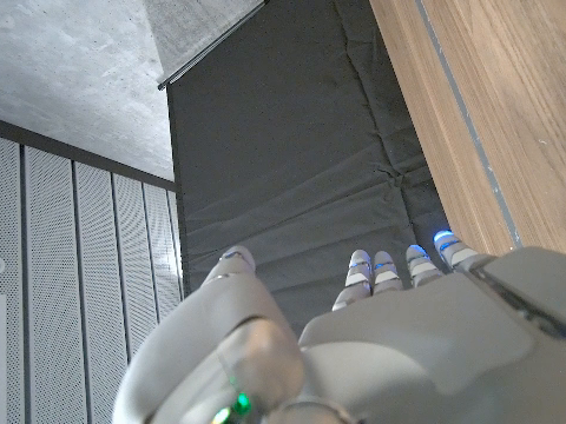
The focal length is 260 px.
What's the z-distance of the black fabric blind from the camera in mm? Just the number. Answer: 816
